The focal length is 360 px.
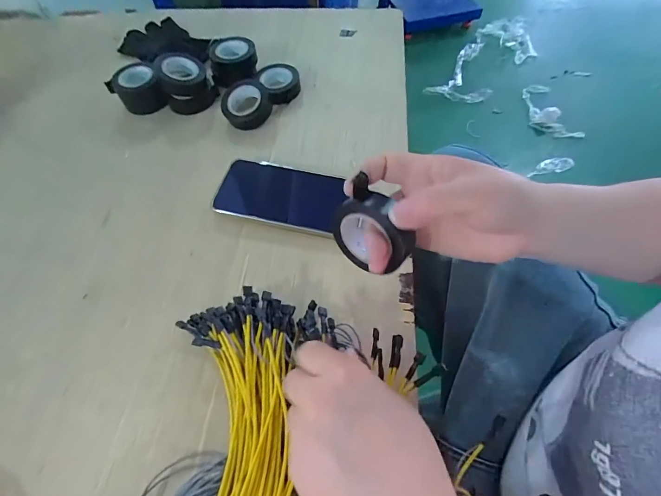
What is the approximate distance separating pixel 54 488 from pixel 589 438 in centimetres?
38.0

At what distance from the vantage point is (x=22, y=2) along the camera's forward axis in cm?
62.3

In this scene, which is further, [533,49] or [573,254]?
[533,49]

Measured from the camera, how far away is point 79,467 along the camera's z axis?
281 millimetres

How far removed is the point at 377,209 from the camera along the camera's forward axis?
0.248 m

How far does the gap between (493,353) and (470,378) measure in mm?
35

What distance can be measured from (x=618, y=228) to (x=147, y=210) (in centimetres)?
43.7

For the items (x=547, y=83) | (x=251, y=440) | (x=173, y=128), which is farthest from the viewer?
(x=547, y=83)

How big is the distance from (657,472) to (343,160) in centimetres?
36.3

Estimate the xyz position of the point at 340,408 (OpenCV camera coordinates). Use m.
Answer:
(0.005, 0.087, 0.195)

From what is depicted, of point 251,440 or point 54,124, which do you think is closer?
point 251,440

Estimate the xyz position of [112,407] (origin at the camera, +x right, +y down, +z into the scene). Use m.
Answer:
(-0.185, 0.135, 0.305)

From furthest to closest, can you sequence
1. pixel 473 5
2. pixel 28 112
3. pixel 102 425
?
1. pixel 473 5
2. pixel 28 112
3. pixel 102 425

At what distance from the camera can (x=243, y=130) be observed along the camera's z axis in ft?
1.492

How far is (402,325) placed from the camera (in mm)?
324

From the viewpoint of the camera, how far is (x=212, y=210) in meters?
0.387

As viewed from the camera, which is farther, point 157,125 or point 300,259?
point 157,125

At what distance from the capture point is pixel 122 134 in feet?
1.500

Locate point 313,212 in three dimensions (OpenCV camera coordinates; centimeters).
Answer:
(-1.8, -3.6, 37.4)

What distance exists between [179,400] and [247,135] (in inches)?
12.10

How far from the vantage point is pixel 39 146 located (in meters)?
0.458

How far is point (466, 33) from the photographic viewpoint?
1931mm

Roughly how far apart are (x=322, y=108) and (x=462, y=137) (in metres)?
1.243
